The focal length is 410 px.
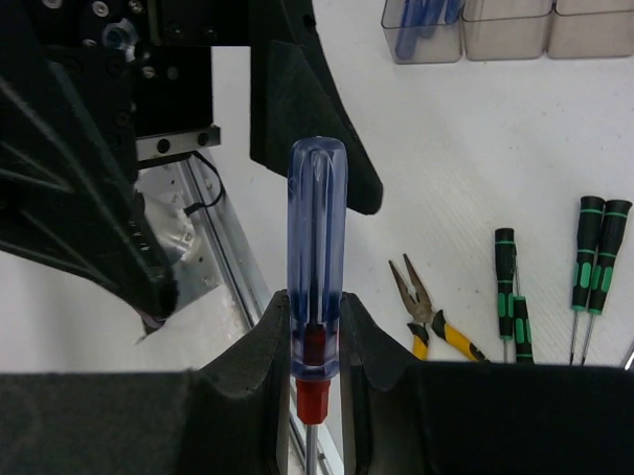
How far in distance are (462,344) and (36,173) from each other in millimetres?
336

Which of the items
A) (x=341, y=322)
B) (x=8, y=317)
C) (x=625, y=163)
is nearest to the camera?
(x=341, y=322)

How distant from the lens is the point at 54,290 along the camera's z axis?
0.567 meters

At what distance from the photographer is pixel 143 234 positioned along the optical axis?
0.316 ft

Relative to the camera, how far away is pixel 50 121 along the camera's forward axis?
3.70 inches

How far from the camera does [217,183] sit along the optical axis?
511mm

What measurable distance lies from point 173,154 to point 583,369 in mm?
174

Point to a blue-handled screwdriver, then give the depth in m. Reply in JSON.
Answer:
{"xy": [315, 245], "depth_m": 0.125}

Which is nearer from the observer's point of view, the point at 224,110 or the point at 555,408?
the point at 555,408

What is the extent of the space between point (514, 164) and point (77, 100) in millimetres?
379

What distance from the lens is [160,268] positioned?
0.096m

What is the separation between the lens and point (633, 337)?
1.054 ft

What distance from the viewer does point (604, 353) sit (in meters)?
0.326

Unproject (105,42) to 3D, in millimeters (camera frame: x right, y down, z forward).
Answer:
(-74, -69, 143)

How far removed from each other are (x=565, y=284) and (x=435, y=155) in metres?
0.169

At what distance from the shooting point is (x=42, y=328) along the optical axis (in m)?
0.558

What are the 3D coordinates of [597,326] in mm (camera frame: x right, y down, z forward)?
(230, 73, 332)

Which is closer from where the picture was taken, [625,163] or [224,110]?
[625,163]
